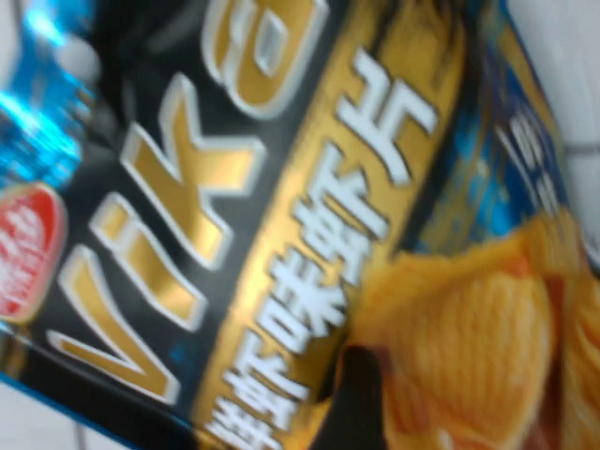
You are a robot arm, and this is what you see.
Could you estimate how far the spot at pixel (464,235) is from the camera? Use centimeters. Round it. 12
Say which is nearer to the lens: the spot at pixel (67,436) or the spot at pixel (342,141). spot at pixel (342,141)
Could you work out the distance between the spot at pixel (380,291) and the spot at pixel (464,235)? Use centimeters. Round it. 2
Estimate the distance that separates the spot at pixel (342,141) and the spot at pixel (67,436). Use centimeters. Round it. 11
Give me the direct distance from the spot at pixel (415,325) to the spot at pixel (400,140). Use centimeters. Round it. 4
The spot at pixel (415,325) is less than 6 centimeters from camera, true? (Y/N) N
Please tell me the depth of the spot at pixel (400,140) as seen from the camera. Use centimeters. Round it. 11
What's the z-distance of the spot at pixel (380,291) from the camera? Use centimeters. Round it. 12
